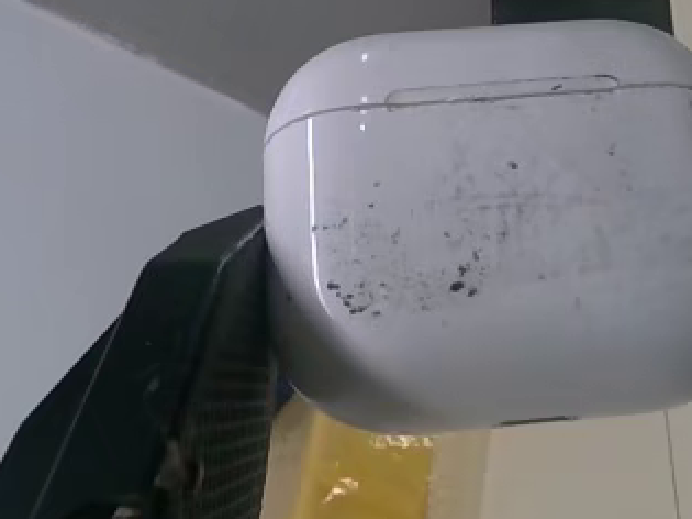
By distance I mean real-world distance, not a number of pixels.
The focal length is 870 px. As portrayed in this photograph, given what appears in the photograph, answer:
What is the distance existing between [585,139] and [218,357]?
4.1cm

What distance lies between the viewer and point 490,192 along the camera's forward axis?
0.277 ft

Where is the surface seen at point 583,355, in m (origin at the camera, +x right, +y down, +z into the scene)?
(0.023, 0.009, 0.083)

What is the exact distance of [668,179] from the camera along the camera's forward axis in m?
0.08

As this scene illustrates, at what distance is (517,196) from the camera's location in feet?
0.28

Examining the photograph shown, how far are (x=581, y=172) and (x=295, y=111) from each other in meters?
0.03

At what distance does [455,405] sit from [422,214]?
0.76 inches

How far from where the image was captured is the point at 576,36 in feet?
0.30

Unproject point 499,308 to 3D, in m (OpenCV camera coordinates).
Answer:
(0.015, 0.005, 0.082)

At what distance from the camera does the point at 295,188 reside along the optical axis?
0.09m

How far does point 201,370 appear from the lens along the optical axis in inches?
2.77

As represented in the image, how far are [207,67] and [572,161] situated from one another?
0.86m

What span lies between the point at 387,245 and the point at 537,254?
0.048 ft

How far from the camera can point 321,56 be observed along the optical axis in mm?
96

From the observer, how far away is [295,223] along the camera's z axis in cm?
8.8

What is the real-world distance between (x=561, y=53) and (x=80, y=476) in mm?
61

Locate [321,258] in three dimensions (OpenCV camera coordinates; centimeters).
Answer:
(-0.2, 0.0, 8.6)

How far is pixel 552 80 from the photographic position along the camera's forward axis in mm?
88
